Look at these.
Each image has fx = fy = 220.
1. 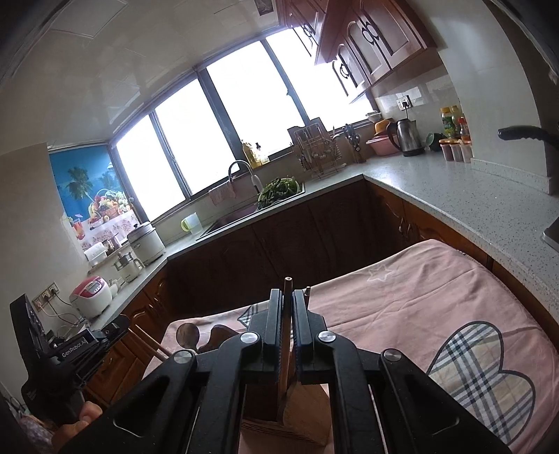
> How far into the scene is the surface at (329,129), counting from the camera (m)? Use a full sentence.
From the viewpoint of this photo, the surface at (329,129) is 1.41 meters away.
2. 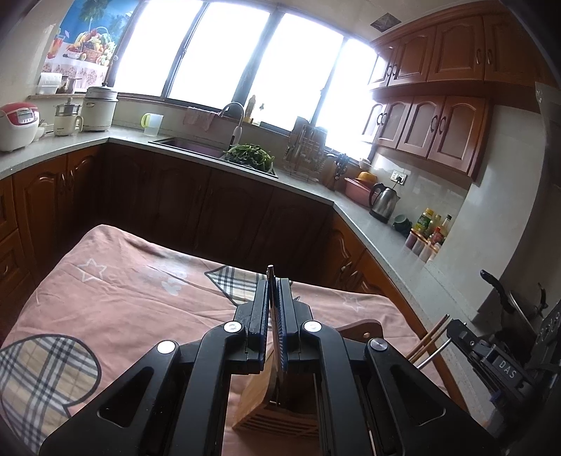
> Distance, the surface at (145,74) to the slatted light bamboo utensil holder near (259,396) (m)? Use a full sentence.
The real-world distance between the surface at (145,74) and the slatted light bamboo utensil holder near (259,396) is approximately 2.27 meters.
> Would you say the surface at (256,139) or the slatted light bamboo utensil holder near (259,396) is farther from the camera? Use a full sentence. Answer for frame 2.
Measured from the camera, the farther of the surface at (256,139) and the slatted light bamboo utensil holder near (259,396) is the surface at (256,139).
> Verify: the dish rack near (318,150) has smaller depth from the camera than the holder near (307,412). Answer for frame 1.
no
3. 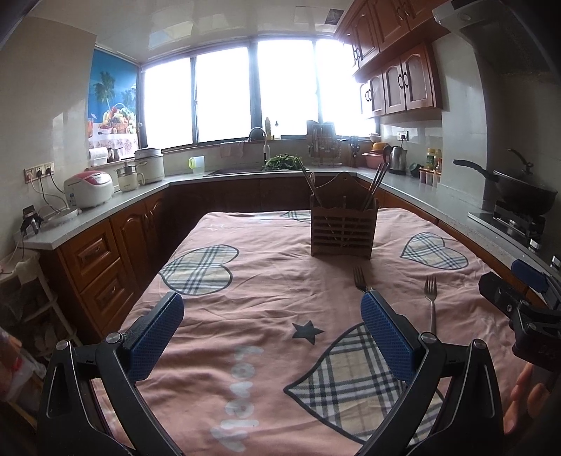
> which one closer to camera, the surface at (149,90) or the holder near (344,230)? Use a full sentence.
Looking at the surface at (149,90) and the holder near (344,230), the camera sits closer to the holder near (344,230).
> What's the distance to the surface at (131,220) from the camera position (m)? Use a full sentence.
The camera is separated from the surface at (131,220) by 1.08 meters.
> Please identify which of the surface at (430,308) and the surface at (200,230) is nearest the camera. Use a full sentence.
Depth-wise, of the surface at (430,308) and the surface at (200,230), the nearer is the surface at (430,308).
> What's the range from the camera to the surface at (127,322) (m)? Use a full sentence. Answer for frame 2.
Seen from the camera, the surface at (127,322) lies at a depth of 0.24 meters.
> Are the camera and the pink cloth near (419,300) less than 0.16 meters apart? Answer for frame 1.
no
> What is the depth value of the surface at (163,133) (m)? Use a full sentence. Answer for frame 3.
The distance from the camera to the surface at (163,133) is 2.08 meters.
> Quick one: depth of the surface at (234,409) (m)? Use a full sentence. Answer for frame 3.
The surface at (234,409) lies at roughly 0.17 meters from the camera.
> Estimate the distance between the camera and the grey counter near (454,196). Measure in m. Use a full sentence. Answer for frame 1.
The distance from the camera to the grey counter near (454,196) is 0.45 meters.
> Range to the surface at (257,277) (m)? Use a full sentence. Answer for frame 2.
Seen from the camera, the surface at (257,277) lies at a depth of 0.45 meters.
